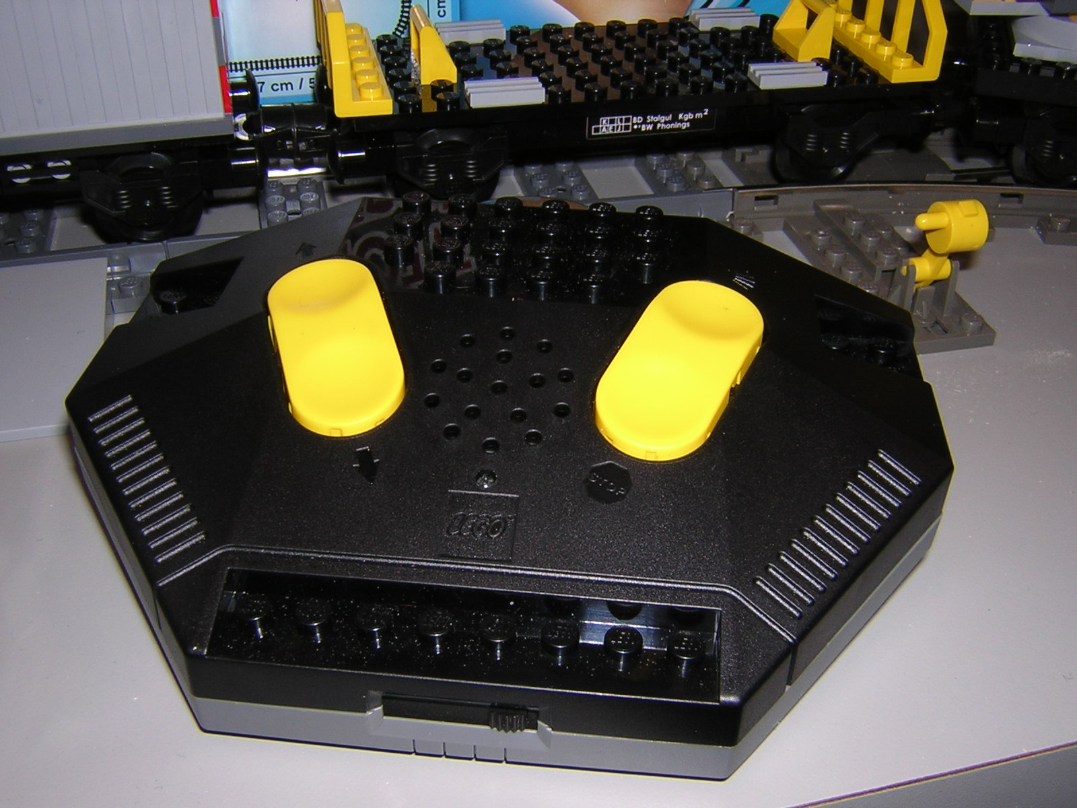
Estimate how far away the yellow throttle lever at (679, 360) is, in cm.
16.5
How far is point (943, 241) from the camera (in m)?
0.22
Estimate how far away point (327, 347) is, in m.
0.17
